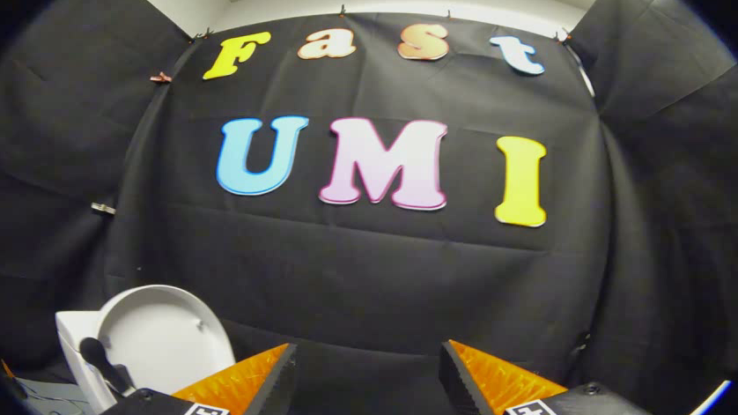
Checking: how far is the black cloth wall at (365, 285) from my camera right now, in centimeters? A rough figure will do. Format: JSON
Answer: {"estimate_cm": 75}
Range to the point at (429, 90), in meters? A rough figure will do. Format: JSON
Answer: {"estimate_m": 0.92}
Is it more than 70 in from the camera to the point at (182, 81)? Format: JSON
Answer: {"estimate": false}
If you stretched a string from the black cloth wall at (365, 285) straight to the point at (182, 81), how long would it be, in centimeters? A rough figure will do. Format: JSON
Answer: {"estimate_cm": 144}
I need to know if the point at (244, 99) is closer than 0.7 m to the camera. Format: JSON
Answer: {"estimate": false}
